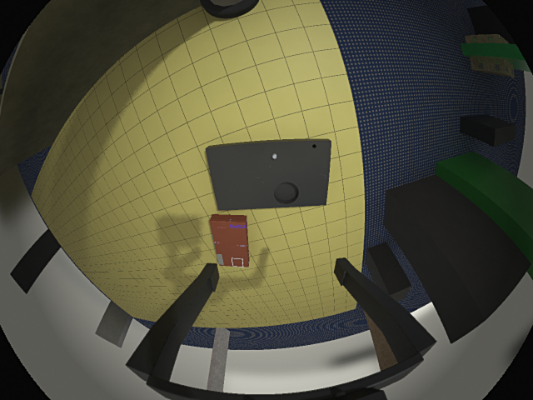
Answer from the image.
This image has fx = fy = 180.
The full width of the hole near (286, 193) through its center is 4.2cm.
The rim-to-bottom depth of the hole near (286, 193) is 1.3cm.
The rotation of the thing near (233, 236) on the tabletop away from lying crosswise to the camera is 89 degrees.
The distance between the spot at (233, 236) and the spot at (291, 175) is 16.2cm.
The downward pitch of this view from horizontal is 60 degrees.
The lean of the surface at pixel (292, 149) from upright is 90 degrees.
